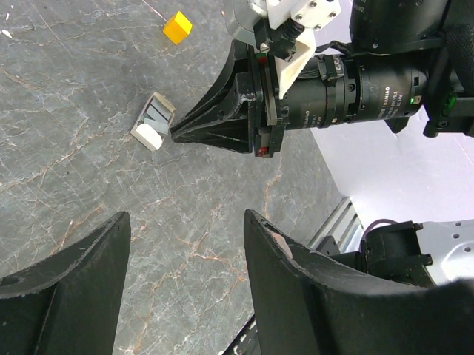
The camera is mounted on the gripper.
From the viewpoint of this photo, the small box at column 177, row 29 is 407 millimeters away.
